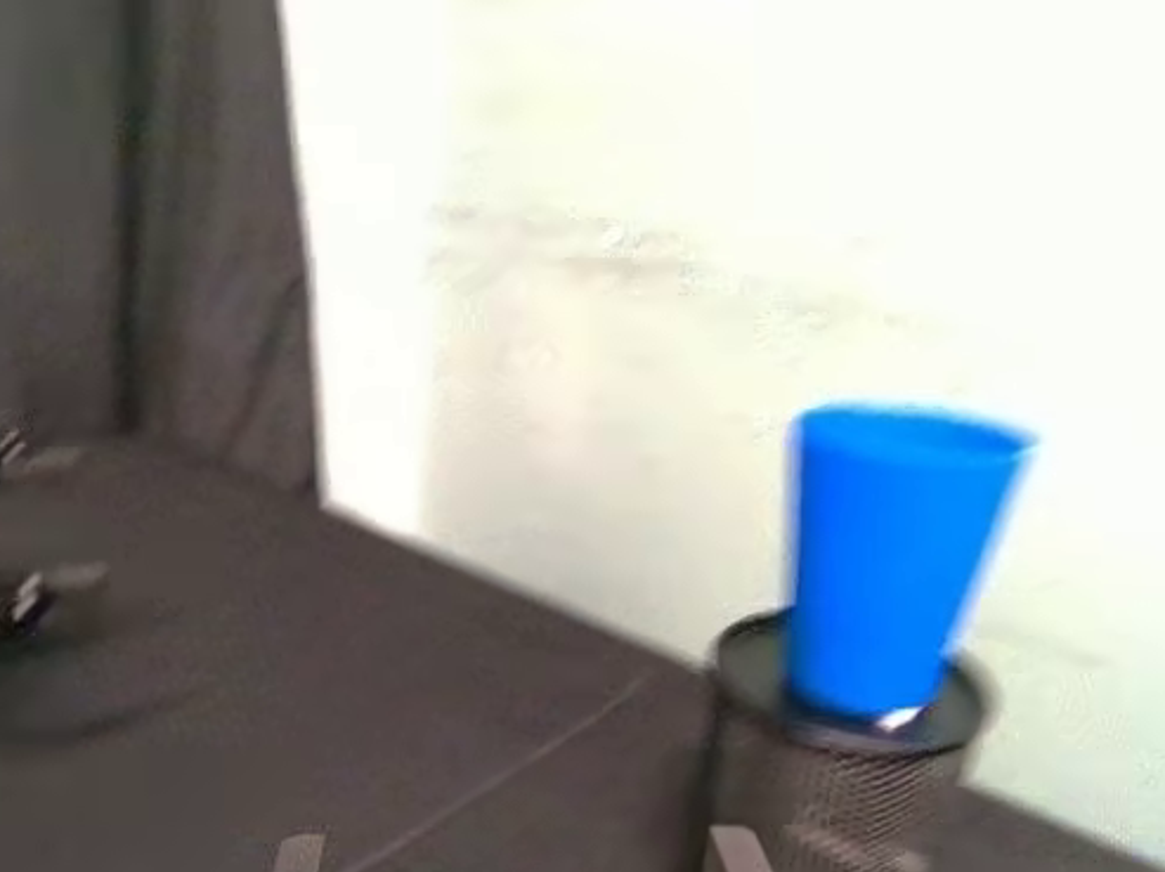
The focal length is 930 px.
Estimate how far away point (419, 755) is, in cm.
41.9
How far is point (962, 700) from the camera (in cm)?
28.2
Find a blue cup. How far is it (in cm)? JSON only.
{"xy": [906, 487], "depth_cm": 24.2}
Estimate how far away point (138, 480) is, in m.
0.754
